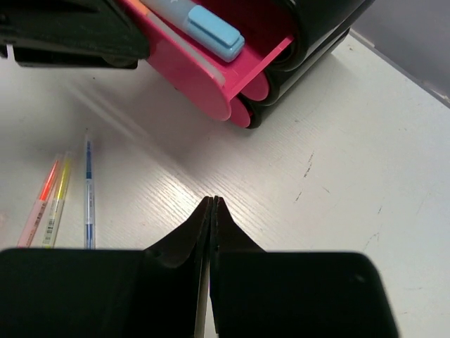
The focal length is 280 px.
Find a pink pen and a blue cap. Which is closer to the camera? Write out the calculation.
Pink pen: at (33, 221), depth ~ 28.1 cm
Blue cap: at (204, 26), depth ~ 20.2 cm
Compare the depths: 20.2 < 28.1
Closer to the camera: blue cap
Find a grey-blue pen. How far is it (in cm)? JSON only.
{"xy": [89, 203], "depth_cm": 29.2}
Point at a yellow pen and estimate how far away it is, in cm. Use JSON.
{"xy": [65, 174], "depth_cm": 29.7}
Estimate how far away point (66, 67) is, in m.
0.20
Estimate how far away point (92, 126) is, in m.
0.32
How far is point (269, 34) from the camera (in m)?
0.21
